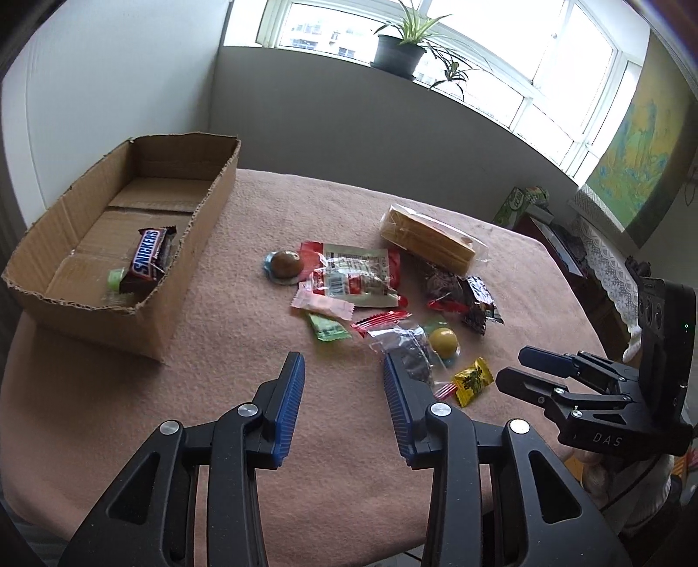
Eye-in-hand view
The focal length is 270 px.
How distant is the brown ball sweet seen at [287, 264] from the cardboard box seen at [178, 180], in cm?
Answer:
21.5 centimetres.
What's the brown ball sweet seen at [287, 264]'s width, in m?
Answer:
0.029 metres.
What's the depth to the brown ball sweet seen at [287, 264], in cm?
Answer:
22.9 centimetres.
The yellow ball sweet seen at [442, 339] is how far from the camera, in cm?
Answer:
21.7 centimetres.
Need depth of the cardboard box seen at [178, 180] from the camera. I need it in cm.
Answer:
28.2 centimetres.
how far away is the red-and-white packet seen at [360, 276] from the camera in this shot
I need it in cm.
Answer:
24.3 centimetres.
